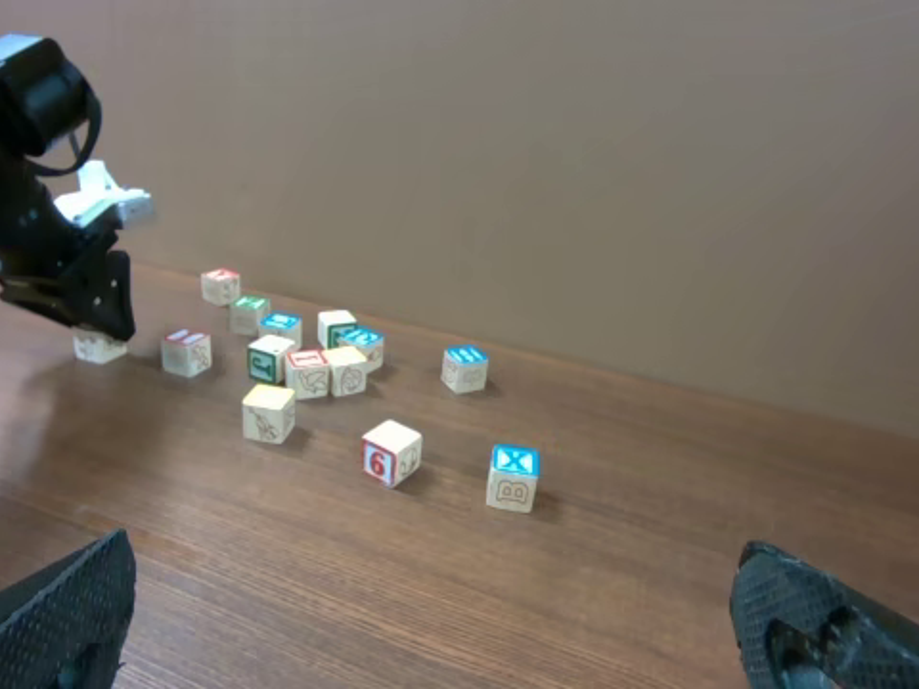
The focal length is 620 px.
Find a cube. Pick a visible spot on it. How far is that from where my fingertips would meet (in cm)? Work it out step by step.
Where the fingertips would meet: at (432, 571), depth ≈ 9.5 cm
Cube: at (391, 441), depth ≈ 41.3 cm
Ahead = object depth - fingertip depth = 41.3 - 9.5 = 31.8 cm
Right of the fingertips ≈ -2.8 cm
Down from the fingertips ≈ 3.0 cm
Straight-line distance = √(ahead² + right² + down²) = √(31.8² + (-2.8)² + 3.0²) = 32.1 cm
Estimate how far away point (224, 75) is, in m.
0.65
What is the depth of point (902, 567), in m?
0.39
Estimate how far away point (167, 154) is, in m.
0.70
